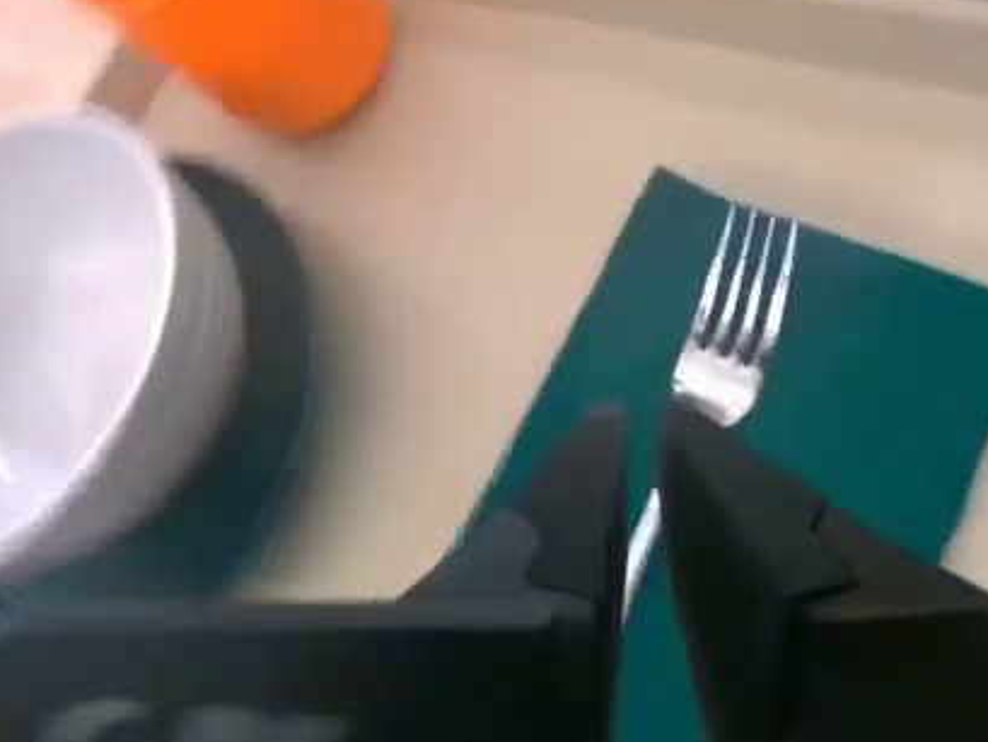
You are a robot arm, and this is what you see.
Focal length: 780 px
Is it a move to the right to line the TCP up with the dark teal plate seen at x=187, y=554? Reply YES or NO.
NO
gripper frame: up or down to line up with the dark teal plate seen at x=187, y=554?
Down
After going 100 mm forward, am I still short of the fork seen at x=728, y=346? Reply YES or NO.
YES
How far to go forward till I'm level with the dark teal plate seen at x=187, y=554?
Approx. 11.5 cm
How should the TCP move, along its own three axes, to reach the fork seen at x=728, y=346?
3.6 cm right / 3.3 cm down / 11.8 cm forward
